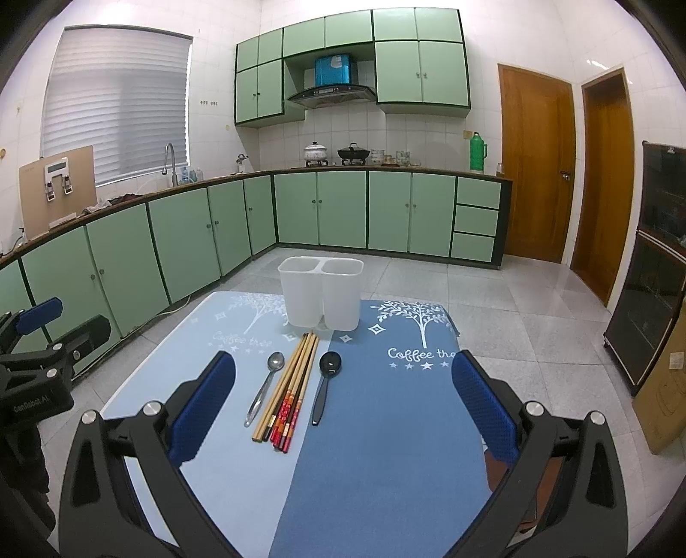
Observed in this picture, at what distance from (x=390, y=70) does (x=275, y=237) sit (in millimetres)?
1933

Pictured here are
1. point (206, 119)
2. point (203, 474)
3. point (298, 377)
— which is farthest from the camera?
point (206, 119)

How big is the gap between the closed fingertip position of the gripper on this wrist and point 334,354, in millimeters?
302

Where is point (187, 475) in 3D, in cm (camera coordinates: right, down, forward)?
(-19.2, 23.9, 21.1)

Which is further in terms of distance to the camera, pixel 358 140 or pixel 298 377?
pixel 358 140

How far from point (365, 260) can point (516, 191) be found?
1.704 m

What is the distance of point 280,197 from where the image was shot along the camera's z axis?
2405mm

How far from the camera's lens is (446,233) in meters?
2.038

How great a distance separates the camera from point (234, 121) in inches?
90.64

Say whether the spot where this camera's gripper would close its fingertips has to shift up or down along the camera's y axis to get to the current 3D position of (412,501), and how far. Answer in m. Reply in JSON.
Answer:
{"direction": "down", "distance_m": 0.200}

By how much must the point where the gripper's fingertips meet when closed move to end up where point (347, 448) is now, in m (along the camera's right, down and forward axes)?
(0.003, 0.168, 0.143)

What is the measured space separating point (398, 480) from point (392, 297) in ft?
4.749

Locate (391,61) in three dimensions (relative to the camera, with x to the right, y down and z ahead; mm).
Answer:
(402, -1840, 1615)

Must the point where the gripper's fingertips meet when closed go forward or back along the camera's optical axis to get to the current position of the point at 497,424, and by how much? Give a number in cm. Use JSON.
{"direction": "back", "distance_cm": 6.2}

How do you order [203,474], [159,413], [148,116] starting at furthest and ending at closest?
1. [148,116]
2. [203,474]
3. [159,413]

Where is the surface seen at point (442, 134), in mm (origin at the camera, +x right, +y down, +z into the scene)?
(956, -1412, 2146)

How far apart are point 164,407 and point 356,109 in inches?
113.10

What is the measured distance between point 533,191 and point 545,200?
172 millimetres

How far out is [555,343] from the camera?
1094mm

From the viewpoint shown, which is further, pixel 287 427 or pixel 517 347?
pixel 517 347

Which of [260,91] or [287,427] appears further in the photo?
[260,91]

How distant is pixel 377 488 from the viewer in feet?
0.725

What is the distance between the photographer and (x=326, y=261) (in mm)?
496

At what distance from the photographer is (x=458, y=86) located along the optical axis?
1546 mm

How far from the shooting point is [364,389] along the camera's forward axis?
1.191ft

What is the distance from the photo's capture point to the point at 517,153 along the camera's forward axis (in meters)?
1.939

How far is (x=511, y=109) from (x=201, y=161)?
120.11 inches
